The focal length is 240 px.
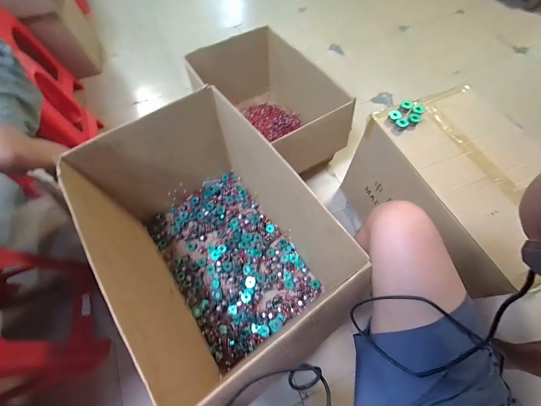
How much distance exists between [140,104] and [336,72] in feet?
3.73

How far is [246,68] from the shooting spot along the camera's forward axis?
1119 millimetres

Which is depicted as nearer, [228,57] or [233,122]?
[233,122]

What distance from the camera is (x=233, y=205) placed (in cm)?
99.6

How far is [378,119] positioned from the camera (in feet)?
2.27

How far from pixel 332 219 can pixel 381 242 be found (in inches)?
4.13

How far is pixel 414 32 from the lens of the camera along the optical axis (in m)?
1.60

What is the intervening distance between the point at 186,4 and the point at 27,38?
1197 mm

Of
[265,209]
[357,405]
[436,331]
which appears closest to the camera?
[436,331]

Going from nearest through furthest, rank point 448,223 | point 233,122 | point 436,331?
point 436,331, point 448,223, point 233,122

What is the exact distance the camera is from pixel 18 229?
103.9 centimetres

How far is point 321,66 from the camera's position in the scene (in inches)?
56.97

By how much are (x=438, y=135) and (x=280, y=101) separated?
78.1 centimetres

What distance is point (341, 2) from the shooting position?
1788mm

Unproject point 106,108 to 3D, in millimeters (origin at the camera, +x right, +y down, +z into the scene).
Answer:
(-1037, -598, 1531)

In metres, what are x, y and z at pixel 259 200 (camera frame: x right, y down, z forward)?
(-0.046, -0.008, 0.975)

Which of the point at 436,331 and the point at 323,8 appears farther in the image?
the point at 323,8

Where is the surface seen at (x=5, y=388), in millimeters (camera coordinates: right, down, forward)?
(-830, 580, 756)

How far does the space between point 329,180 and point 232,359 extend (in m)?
0.79

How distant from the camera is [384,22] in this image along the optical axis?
1673 mm

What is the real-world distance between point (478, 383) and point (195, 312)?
0.72 meters

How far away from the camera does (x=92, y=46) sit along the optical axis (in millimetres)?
1416

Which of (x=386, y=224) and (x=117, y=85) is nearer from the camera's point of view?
(x=386, y=224)
